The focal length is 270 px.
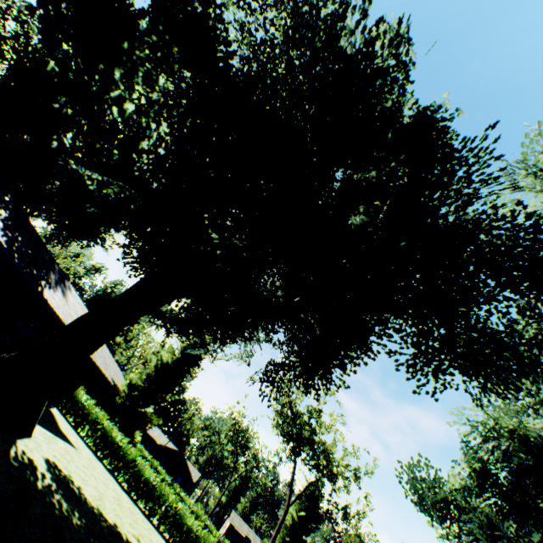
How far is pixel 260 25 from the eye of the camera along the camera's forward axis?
14.9m

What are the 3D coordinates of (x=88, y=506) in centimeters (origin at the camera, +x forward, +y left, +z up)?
(1073, 722, -927)

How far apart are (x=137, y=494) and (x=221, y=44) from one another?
93.2ft

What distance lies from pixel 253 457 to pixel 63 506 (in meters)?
65.5

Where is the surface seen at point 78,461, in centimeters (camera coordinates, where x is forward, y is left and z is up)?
(1448, 1029, -1016)

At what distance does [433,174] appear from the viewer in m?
14.6

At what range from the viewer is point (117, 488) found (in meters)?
17.7

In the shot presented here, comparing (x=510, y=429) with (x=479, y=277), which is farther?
(x=510, y=429)

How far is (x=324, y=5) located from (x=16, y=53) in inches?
1033

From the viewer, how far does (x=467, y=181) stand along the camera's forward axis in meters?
13.7

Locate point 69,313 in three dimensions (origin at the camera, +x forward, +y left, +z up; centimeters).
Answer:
(1725, 1286, -267)

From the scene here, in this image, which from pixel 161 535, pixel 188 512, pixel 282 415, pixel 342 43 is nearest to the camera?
pixel 342 43

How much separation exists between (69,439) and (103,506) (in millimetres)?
6452

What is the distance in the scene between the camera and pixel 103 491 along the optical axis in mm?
14258

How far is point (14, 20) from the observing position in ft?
75.7

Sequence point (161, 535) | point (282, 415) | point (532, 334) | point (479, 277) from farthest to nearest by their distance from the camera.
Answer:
point (282, 415) > point (161, 535) > point (532, 334) > point (479, 277)

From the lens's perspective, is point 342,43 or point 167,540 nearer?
point 342,43

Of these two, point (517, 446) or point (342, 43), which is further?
point (517, 446)

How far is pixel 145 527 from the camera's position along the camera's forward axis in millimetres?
16016

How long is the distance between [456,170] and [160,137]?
12.2 metres

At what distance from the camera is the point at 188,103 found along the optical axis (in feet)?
28.3

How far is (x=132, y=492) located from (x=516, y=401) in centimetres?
2944

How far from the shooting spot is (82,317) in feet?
38.3
